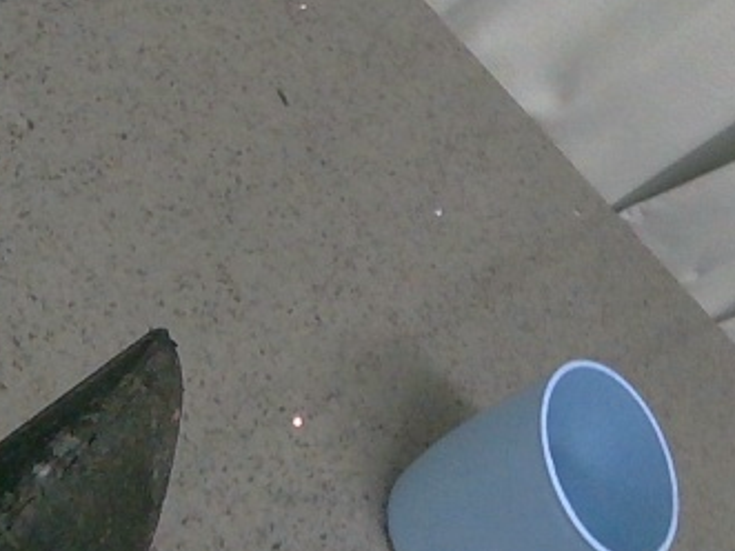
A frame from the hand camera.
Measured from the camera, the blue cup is 308 mm away.
